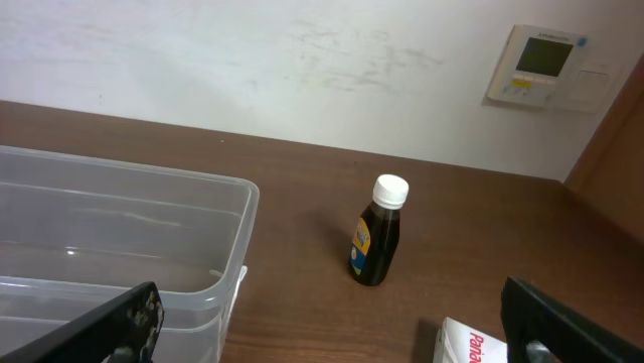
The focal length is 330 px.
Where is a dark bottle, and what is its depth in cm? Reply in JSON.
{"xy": [376, 233], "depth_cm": 30.8}
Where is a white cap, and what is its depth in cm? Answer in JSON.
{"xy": [392, 187], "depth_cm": 29.4}
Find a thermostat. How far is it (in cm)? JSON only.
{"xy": [541, 53], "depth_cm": 57.5}
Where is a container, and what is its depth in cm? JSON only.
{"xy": [113, 225], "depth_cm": 29.6}
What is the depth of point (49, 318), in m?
0.185
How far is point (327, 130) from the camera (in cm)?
63.3
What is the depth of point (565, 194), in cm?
65.6
